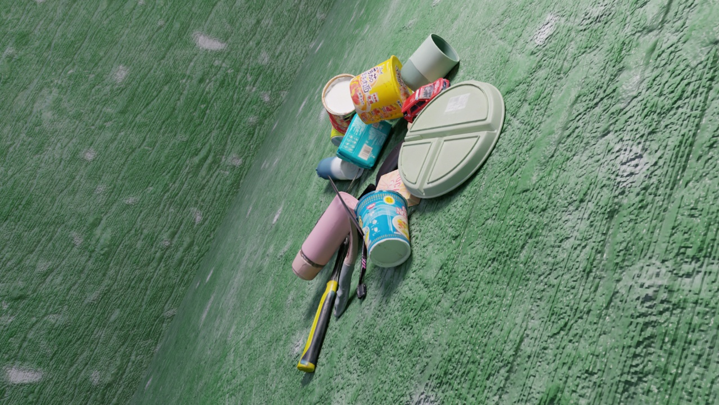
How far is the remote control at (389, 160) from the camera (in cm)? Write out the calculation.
Opposite edges: (403, 141), (377, 184)
True span across the line of sight ≈ 10.7 cm
Span in the image = sqrt((403 - 377)^2 + (184 - 141)^2) = 50 px
Focal length ≈ 520 px
Depth = focal length * true span / span in the image = 520 * 10.7 / 50 = 111.3 cm
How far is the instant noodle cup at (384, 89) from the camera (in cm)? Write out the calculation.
Opposite edges: (380, 63), (401, 117)
True span across the line of sight ≈ 12.9 cm
Span in the image = sqrt((401 - 380)^2 + (117 - 63)^2) = 58 px
Depth = focal length * true span / span in the image = 520 * 12.9 / 58 = 115.7 cm
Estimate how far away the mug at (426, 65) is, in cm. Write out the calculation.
Opposite edges: (449, 43), (407, 86)
True span across the line of sight ≈ 12.7 cm
Span in the image = sqrt((449 - 407)^2 + (86 - 43)^2) = 60 px
Depth = focal length * true span / span in the image = 520 * 12.7 / 60 = 110.1 cm
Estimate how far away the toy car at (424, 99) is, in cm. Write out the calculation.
Opposite edges: (403, 117), (444, 78)
True span across the line of sight ≈ 11.2 cm
Span in the image = sqrt((444 - 403)^2 + (117 - 78)^2) = 57 px
Depth = focal length * true span / span in the image = 520 * 11.2 / 57 = 102.2 cm
